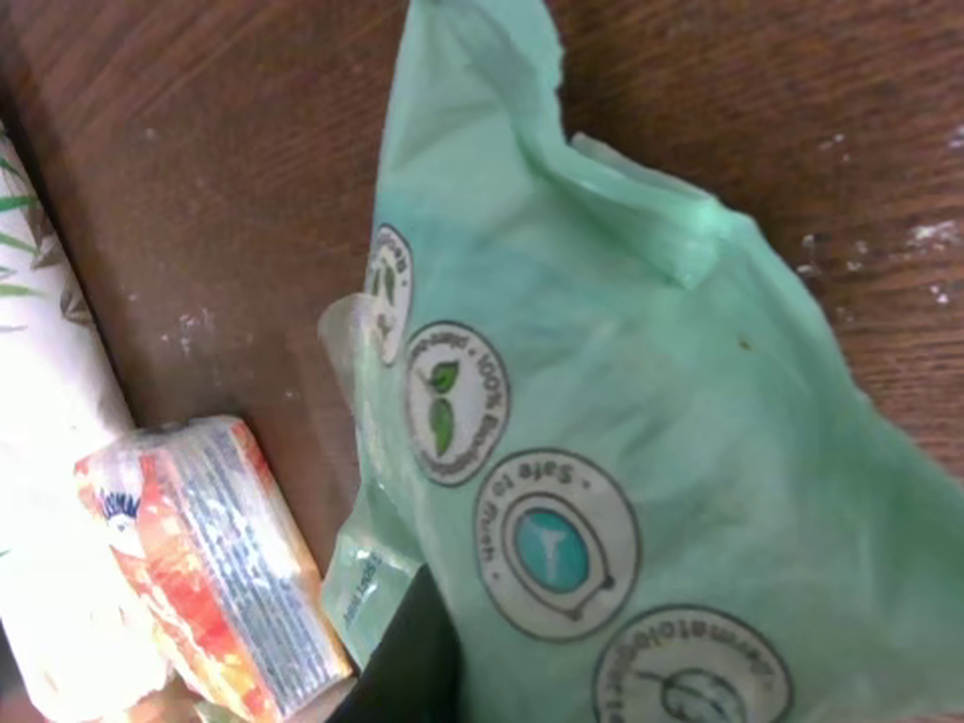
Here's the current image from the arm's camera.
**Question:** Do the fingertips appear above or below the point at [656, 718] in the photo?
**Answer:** Above.

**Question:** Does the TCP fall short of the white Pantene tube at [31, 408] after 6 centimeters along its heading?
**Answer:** Yes.

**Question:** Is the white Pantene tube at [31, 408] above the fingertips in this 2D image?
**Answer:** Yes.

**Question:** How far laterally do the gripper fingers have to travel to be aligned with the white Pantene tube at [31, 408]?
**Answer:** 12.9 centimeters to the left.

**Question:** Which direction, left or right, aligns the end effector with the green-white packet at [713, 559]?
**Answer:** Right.

